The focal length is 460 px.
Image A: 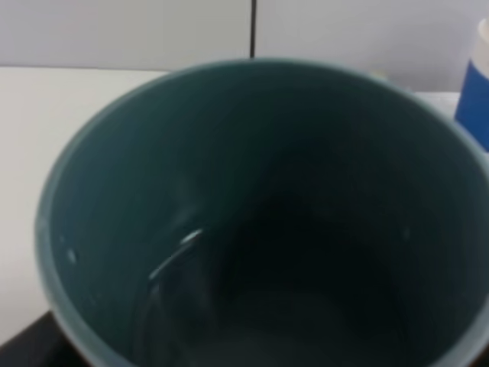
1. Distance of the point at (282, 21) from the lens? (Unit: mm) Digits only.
448
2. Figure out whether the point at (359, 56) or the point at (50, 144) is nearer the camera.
point at (50, 144)
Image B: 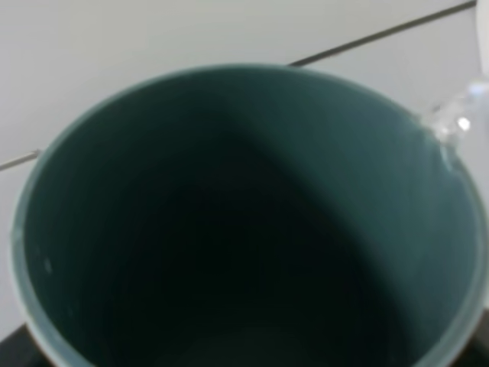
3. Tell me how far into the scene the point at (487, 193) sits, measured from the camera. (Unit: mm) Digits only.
371
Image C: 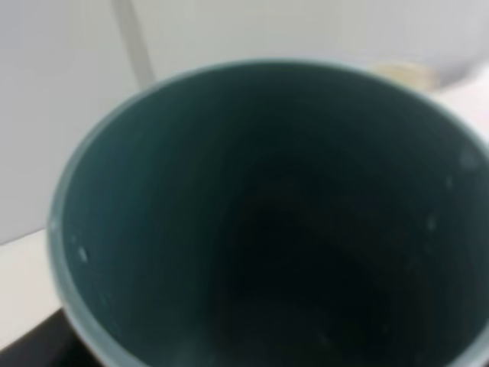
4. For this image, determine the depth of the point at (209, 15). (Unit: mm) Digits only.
432
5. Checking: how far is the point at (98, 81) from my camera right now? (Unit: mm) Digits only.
448
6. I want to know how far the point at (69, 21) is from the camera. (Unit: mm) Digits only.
400
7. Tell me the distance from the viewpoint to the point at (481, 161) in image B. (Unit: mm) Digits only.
366
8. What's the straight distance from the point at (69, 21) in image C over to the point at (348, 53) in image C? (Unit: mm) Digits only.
277
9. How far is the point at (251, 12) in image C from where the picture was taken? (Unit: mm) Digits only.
436
